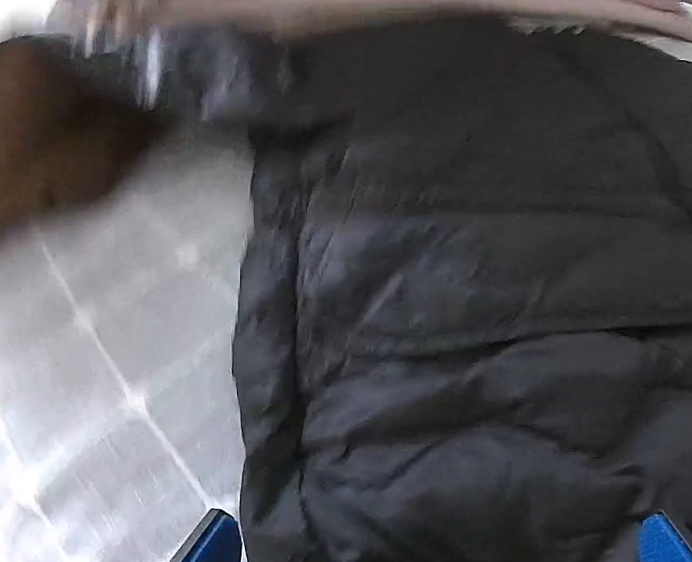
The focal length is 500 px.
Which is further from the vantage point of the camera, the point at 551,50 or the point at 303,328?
the point at 551,50

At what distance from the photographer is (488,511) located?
150 mm

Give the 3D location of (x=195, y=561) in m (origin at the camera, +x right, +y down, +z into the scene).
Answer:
(-0.032, 0.053, 0.084)

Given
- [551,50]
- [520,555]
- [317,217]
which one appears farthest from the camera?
[551,50]

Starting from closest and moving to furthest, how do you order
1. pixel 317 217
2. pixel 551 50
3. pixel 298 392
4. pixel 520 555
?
1. pixel 520 555
2. pixel 298 392
3. pixel 317 217
4. pixel 551 50

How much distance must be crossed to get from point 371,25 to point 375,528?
512 millimetres

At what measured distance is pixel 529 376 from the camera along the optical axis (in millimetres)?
181

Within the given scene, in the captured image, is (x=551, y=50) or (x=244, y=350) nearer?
(x=244, y=350)

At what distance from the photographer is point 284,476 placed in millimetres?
176

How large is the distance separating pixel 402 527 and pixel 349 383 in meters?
0.06

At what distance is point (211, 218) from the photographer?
12.58 inches

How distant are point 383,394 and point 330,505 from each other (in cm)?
4.7

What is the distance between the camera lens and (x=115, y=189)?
0.35m

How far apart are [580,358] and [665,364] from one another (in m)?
0.05

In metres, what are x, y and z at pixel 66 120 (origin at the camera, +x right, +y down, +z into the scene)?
(-0.239, -0.145, 0.358)

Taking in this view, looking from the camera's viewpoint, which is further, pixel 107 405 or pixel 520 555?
pixel 107 405

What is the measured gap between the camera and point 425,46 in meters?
0.46

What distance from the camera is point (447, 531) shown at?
149 millimetres

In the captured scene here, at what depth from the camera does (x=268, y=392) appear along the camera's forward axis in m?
0.20

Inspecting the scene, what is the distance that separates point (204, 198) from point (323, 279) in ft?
0.48

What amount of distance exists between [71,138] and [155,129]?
77 millimetres

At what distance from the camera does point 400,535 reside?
5.92 inches

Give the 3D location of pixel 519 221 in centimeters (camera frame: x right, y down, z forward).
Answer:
(8.7, -3.2, 24.3)
